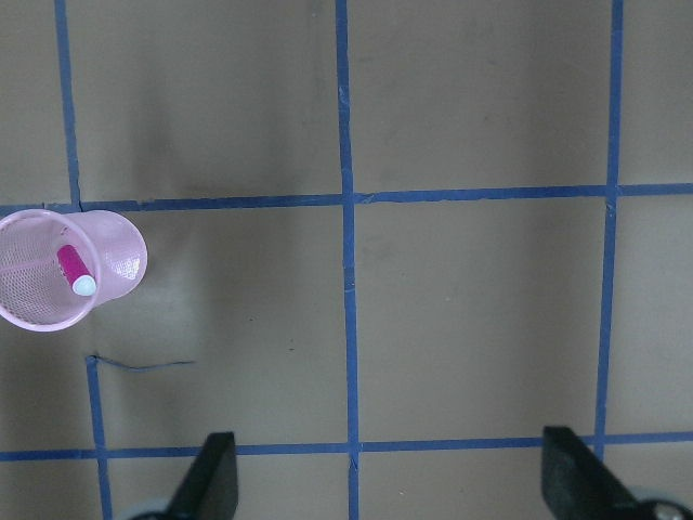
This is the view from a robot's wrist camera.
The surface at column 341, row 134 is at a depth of 0.45 meters.
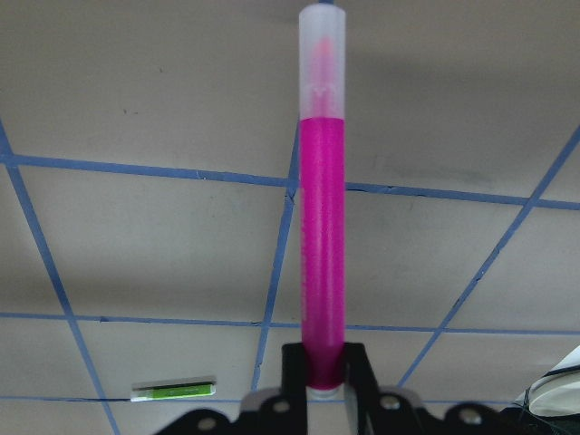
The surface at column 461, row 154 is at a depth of 0.37 meters.
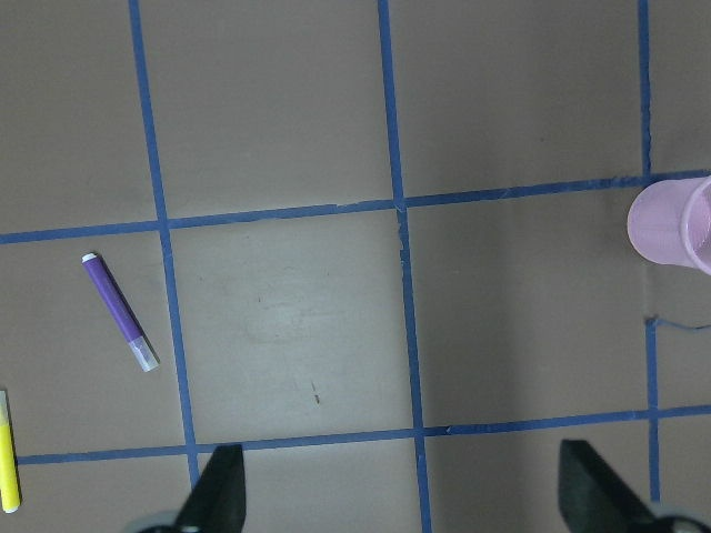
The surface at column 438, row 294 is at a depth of 0.52 meters.
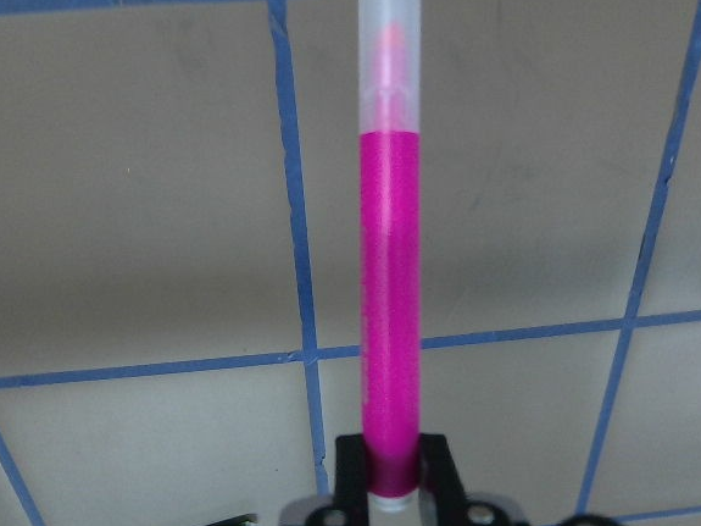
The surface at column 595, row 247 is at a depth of 0.39 meters.
